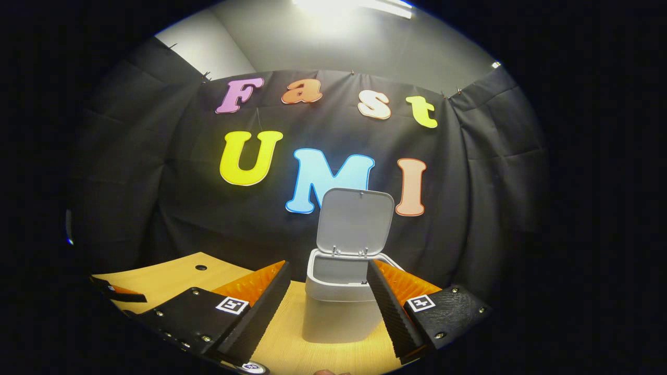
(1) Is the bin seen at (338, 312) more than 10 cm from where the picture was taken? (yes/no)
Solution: yes
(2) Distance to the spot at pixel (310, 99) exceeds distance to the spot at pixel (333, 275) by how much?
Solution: 30.9 cm
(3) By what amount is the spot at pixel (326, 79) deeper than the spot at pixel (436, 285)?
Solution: 13.4 cm
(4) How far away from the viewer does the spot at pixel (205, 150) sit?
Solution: 65.8 cm
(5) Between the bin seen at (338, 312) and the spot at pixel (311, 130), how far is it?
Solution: 77.0 cm
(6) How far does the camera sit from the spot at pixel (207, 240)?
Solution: 62.5 cm
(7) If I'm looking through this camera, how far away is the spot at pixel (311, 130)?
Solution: 72.6 cm
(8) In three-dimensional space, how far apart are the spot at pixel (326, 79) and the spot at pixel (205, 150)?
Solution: 81.8 cm
